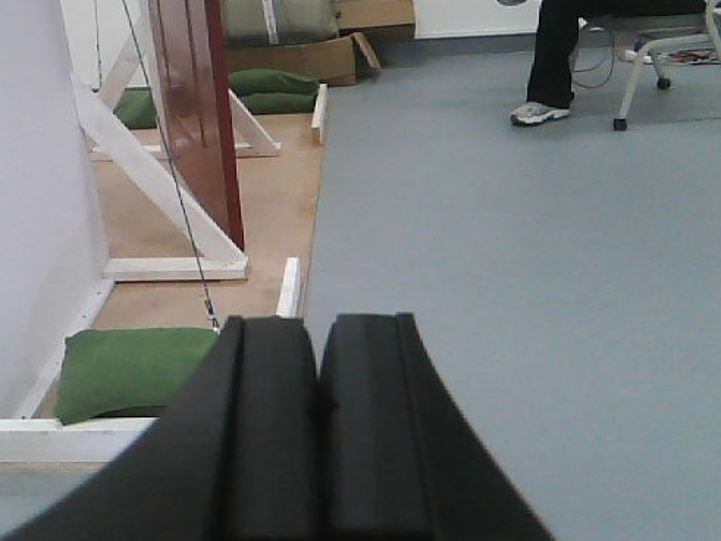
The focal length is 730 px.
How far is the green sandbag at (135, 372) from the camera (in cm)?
140.8
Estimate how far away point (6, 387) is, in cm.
142.5
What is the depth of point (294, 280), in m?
1.793
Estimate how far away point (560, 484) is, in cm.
125.9
